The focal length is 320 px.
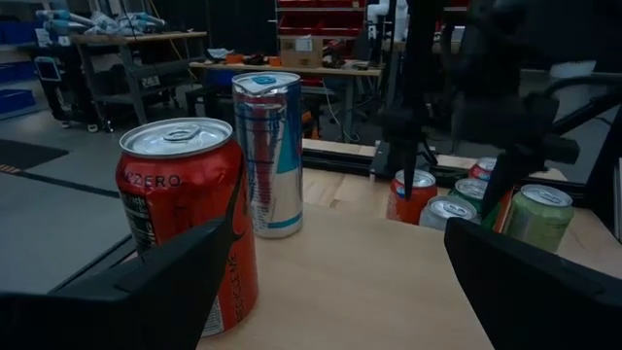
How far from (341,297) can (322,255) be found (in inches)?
1.91

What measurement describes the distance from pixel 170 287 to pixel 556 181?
0.814 meters

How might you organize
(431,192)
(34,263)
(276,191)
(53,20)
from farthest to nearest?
1. (53,20)
2. (34,263)
3. (431,192)
4. (276,191)

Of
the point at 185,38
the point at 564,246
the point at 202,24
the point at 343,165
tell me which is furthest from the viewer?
the point at 202,24

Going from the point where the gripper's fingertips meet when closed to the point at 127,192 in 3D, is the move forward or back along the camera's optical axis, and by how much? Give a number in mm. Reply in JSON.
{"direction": "forward", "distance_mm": 36}

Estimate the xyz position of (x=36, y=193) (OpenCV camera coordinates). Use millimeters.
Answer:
(-2003, 112, 2253)

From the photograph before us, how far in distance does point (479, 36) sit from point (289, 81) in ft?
0.549

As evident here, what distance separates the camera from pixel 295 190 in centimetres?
27.5

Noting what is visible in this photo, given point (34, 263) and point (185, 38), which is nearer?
point (34, 263)

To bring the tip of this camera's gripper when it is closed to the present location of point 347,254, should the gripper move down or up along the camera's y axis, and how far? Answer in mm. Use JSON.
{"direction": "down", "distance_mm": 47}

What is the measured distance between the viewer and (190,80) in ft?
12.203

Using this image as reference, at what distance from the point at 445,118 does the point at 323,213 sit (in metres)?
0.156

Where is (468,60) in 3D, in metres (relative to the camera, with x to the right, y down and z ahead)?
(0.137, -0.104, 0.276)

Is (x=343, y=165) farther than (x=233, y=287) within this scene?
Yes

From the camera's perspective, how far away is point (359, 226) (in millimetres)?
309

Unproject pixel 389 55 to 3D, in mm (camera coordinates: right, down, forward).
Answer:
(664, -1070, 2742)

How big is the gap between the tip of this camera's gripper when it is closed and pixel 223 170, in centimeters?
7.4

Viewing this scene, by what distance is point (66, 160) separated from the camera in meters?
2.735

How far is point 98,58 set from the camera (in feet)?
10.570

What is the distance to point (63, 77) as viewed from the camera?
10.324 ft

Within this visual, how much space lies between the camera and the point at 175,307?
2.81 inches

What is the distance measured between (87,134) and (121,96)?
0.574 m

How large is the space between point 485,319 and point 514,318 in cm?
1.2

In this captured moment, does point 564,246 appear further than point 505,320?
Yes

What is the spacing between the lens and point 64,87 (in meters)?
3.241

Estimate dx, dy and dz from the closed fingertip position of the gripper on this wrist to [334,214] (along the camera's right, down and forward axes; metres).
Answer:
(0.012, 0.018, 0.218)

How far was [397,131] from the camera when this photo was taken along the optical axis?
32.6cm
